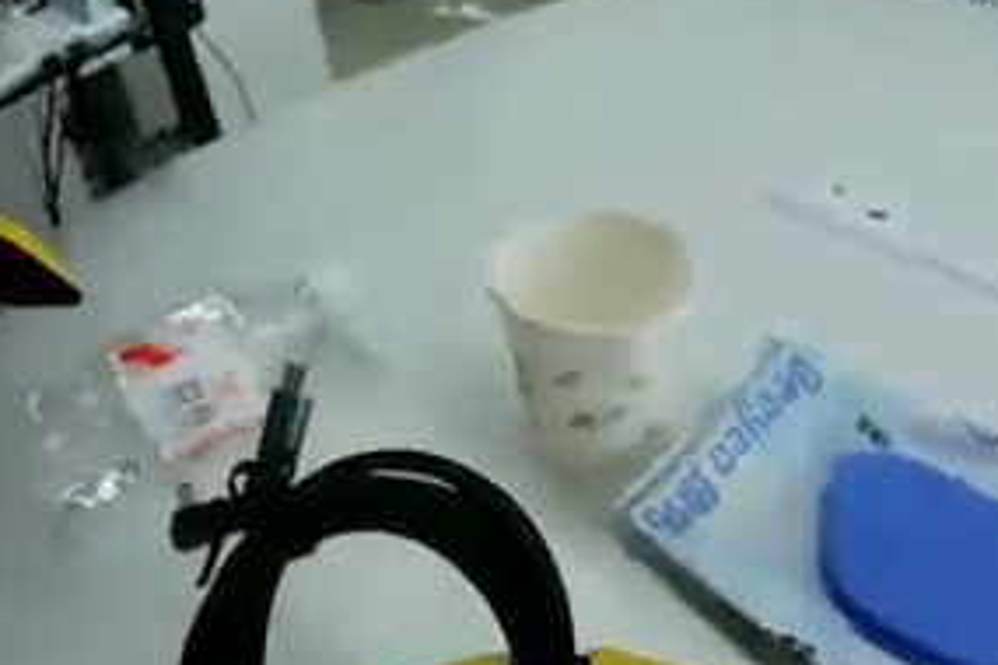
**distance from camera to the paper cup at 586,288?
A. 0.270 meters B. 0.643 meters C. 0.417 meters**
A. 0.270 meters

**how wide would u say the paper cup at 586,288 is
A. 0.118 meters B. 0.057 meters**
B. 0.057 meters

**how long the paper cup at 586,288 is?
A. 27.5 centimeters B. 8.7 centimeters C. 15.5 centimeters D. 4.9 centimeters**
B. 8.7 centimeters

